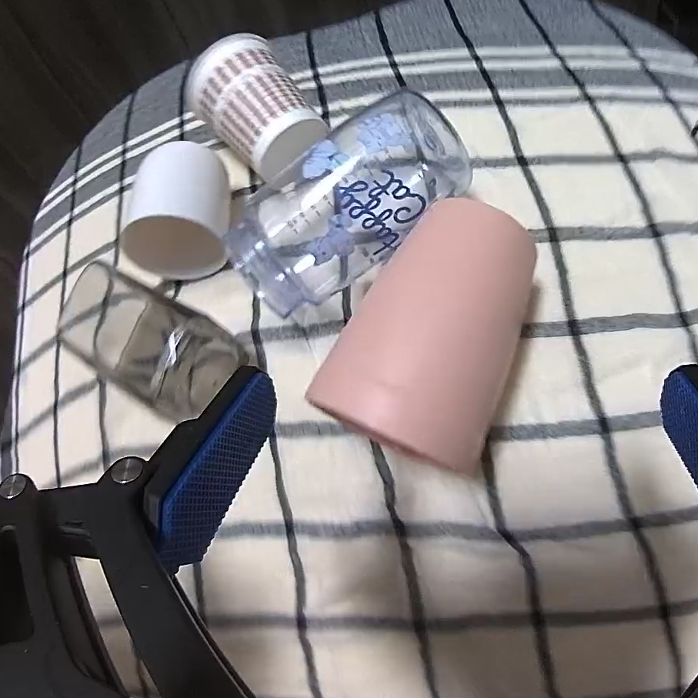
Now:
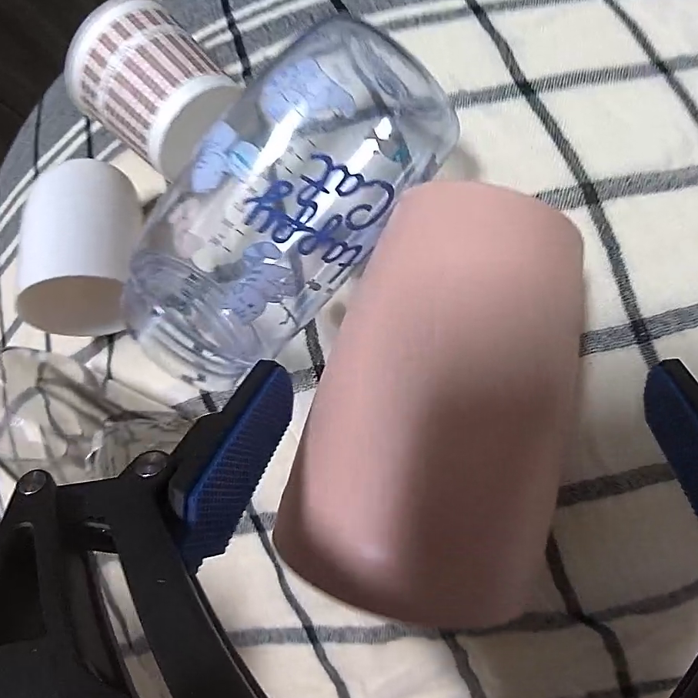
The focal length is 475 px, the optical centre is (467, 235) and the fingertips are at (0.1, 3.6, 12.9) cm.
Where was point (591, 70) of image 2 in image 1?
[570, 155]
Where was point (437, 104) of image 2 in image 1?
[461, 160]
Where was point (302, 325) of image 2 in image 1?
[341, 288]
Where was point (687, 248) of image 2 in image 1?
[616, 278]
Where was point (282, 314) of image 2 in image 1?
[328, 278]
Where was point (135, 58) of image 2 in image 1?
[254, 83]
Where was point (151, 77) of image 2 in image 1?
[265, 100]
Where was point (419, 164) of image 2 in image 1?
[442, 195]
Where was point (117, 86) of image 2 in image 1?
[236, 100]
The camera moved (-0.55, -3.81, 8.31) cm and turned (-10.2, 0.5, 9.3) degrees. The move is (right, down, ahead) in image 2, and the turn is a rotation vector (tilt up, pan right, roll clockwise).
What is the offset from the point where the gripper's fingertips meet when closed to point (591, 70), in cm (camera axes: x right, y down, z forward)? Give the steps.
Match in image 1: (570, 155)
Lens distortion: too large to triangulate
Depth by eye ≈ 19.4 cm
Right of the camera ≈ 5.4 cm
Down from the camera ≈ -7.2 cm
From the fingertips = (right, down, depth) - fingertips = (5.4, -7.2, 19.4) - (0.1, 3.6, 12.9) = (5.3, -10.8, 6.5) cm
Between the fingers? no
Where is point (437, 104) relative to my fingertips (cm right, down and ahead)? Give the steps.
Match in image 1: (461, 160)
Lens distortion: too large to triangulate
Depth by eye ≈ 14.3 cm
Right of the camera ≈ -0.9 cm
Down from the camera ≈ -4.1 cm
From the fingertips = (right, down, depth) - fingertips = (-0.9, -4.1, 14.3) - (0.1, 3.6, 12.9) = (-1.0, -7.7, 1.4) cm
Between the fingers? no
